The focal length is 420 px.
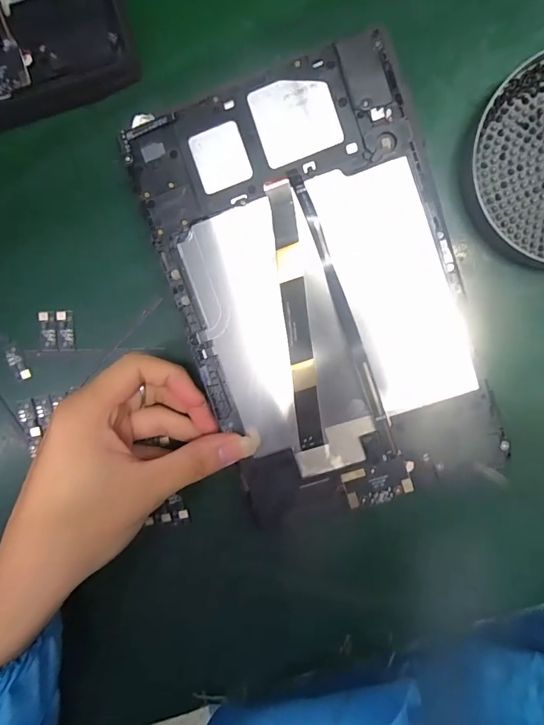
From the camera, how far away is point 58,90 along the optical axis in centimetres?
24.8

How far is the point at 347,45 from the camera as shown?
0.22 m

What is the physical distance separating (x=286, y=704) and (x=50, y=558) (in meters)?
0.19

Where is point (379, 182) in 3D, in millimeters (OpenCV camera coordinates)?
(59, -98, 228)

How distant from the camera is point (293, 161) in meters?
0.23

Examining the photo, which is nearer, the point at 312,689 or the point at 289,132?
the point at 289,132

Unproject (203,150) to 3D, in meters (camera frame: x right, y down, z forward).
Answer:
(-0.038, -0.117, 0.233)

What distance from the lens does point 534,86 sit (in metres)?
0.23

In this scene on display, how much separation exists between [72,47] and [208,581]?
37.0cm

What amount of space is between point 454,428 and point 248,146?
7.62 inches

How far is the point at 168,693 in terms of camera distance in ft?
0.98

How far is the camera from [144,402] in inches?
10.12

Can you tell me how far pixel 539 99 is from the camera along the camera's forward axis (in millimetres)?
231

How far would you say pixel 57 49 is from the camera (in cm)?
24.1

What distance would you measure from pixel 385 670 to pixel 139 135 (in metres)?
0.37

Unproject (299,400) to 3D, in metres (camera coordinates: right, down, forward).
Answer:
(0.016, 0.022, 0.243)

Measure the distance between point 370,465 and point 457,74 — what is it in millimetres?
226

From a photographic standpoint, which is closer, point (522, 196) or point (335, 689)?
point (522, 196)

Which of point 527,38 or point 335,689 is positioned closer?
point 527,38

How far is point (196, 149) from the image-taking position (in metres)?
0.23

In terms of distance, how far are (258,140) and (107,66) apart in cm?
10.1
